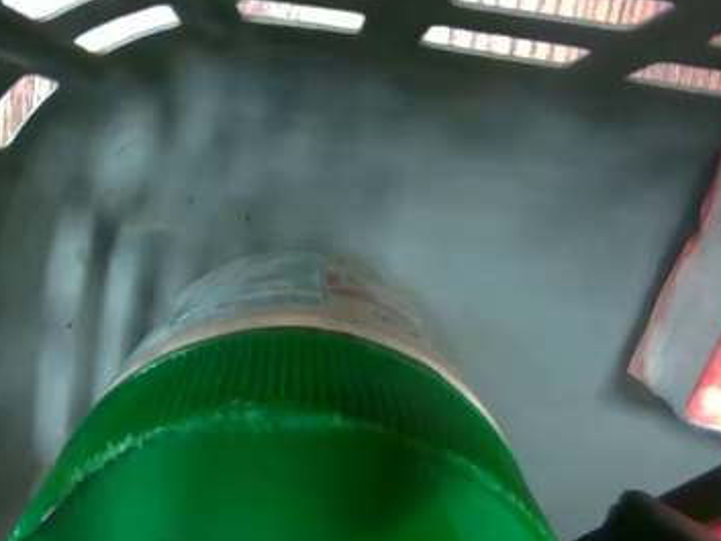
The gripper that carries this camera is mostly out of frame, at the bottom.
Question: Describe the move, relative to the hand, that would put the fingertips at the green-lidded jar.
1) right by 0.00 m, up by 0.02 m, back by 0.02 m 2) right by 0.00 m, down by 0.02 m, back by 0.02 m
Answer: 1) right by 0.00 m, up by 0.02 m, back by 0.02 m

